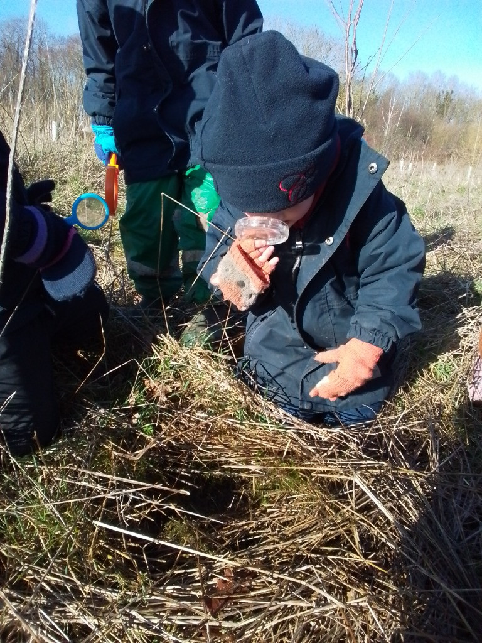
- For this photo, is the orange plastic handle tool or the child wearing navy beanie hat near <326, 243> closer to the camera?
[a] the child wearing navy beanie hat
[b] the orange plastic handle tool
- [a] the child wearing navy beanie hat
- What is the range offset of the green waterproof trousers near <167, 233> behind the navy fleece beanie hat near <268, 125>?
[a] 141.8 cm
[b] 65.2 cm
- [b] 65.2 cm
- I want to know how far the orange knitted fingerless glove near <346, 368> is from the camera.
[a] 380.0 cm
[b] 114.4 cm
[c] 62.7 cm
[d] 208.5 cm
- [b] 114.4 cm
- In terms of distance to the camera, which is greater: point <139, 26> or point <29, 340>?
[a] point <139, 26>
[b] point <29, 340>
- [a] point <139, 26>
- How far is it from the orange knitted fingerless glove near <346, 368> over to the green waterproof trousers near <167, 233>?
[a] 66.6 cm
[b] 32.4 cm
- [a] 66.6 cm
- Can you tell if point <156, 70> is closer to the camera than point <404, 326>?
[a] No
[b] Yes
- [a] No
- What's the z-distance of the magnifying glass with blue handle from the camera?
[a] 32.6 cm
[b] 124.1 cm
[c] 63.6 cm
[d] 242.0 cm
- [b] 124.1 cm
